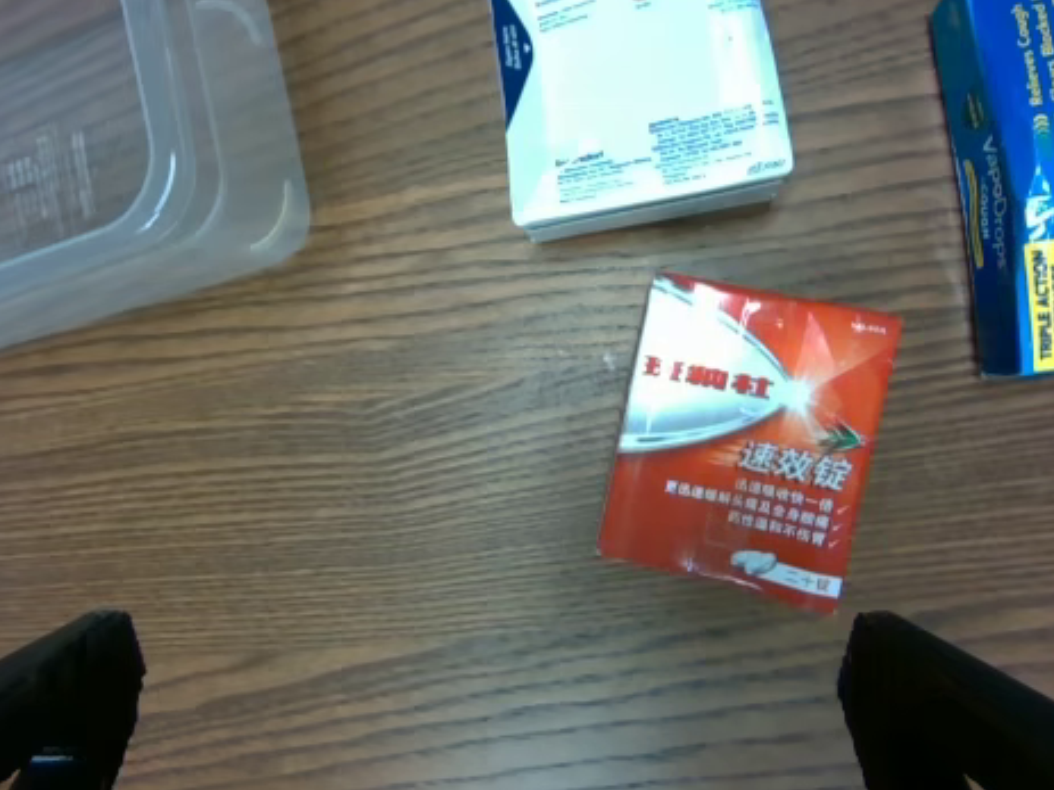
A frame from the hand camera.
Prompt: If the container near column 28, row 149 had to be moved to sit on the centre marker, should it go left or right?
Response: Right

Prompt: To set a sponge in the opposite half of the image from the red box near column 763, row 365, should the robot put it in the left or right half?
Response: Left

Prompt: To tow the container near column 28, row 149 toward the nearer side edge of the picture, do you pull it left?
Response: Yes

